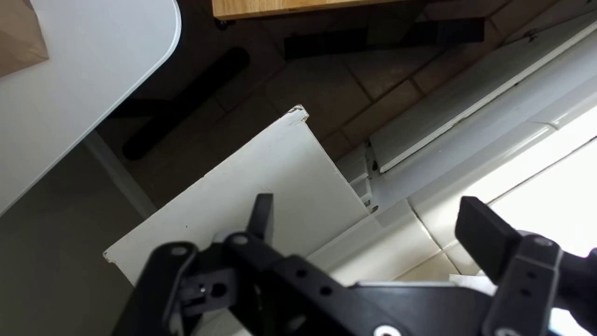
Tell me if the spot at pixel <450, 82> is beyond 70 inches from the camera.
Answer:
No.
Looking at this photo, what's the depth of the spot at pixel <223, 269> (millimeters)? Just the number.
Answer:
111
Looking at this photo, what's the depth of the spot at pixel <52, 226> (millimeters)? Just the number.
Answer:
935
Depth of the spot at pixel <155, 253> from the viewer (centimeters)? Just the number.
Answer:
10.6
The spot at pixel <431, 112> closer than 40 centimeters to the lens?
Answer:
No.
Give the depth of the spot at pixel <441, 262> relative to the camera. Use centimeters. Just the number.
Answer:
37.2
